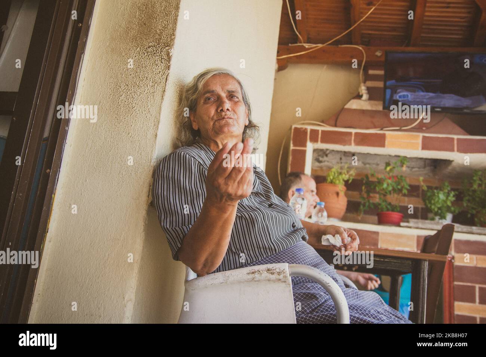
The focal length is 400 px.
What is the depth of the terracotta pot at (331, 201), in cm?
338.5
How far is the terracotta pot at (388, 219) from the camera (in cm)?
341.0
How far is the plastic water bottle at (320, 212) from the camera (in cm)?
245.9
